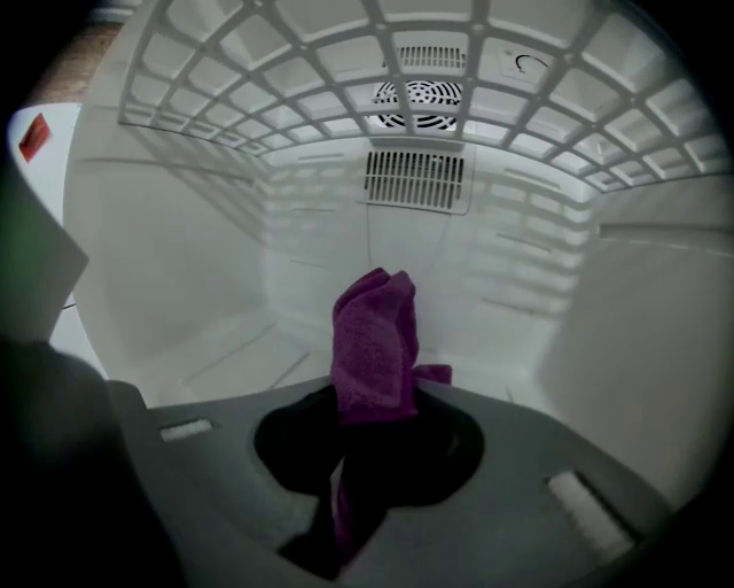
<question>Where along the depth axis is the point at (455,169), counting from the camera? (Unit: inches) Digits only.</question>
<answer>4.6</answer>
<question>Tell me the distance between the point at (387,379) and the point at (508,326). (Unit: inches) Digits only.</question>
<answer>5.2</answer>
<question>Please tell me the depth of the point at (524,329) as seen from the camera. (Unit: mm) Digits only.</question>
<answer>130</answer>
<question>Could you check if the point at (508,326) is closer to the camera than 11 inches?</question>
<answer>yep</answer>
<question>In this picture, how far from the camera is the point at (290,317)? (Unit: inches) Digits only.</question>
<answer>7.9</answer>
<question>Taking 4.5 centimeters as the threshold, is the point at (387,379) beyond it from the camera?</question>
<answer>yep</answer>
